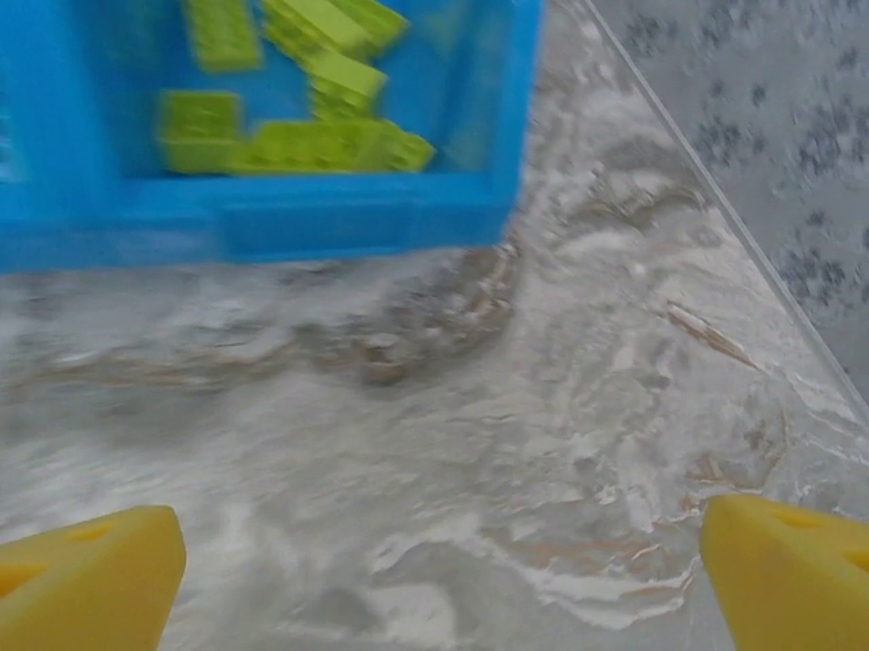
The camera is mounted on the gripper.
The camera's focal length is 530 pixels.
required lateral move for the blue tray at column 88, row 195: left
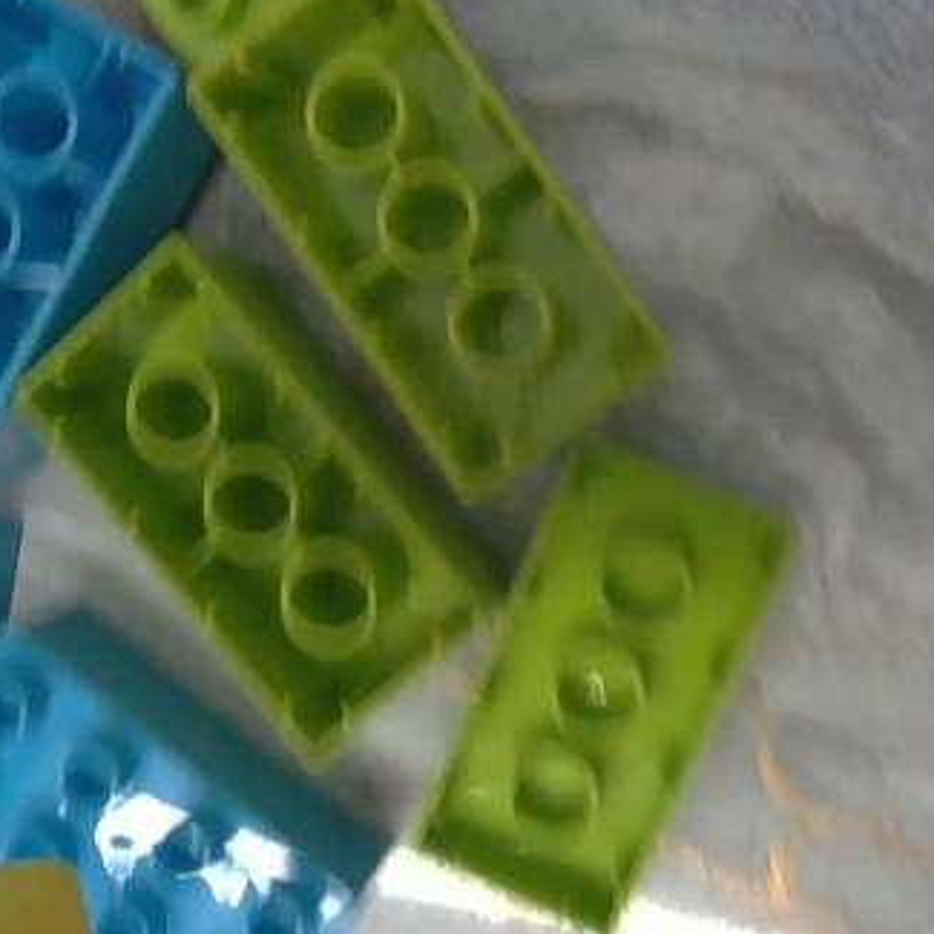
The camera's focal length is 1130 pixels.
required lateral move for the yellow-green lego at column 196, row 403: left
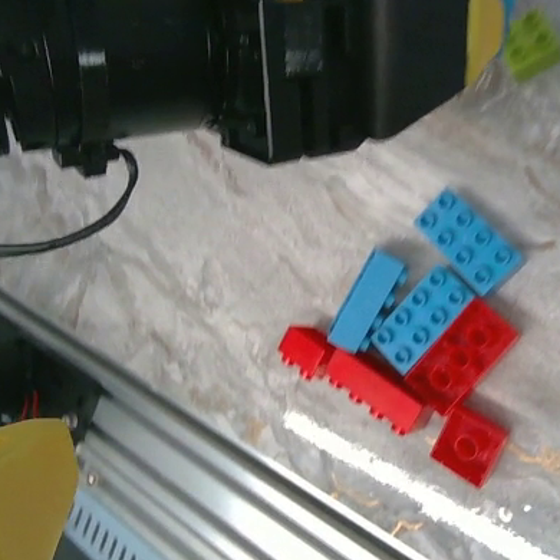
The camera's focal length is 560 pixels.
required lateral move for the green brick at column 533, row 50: right
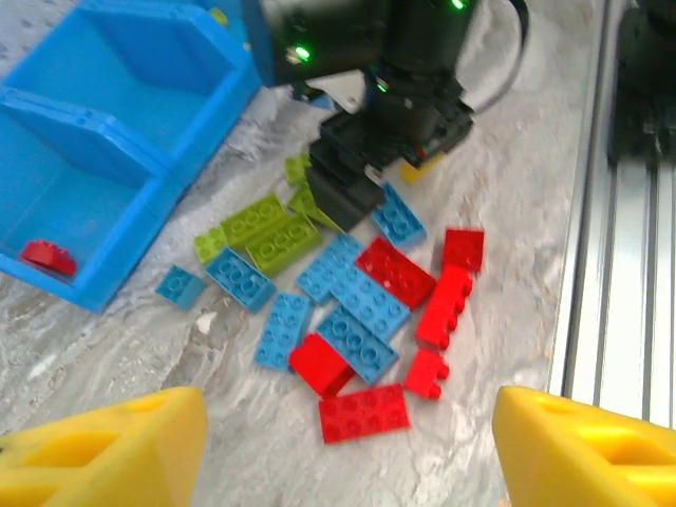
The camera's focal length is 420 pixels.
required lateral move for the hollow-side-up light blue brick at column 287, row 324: left
